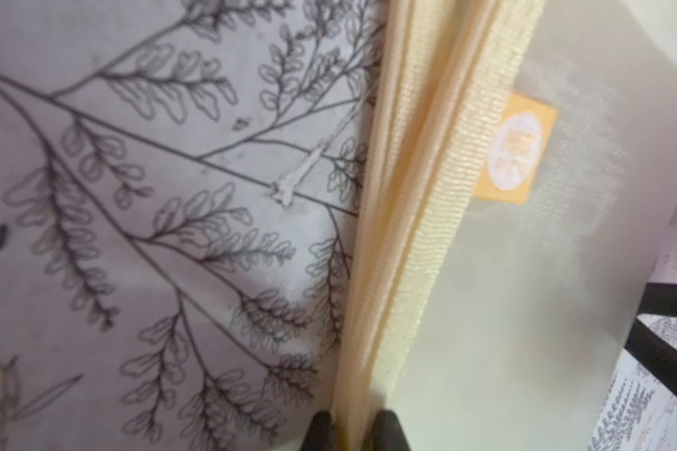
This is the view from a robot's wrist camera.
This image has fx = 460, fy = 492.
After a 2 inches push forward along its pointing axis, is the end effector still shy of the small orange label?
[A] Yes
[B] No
B
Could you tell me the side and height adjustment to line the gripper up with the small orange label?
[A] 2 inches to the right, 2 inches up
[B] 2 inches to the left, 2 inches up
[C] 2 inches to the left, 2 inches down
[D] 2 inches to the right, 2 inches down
A
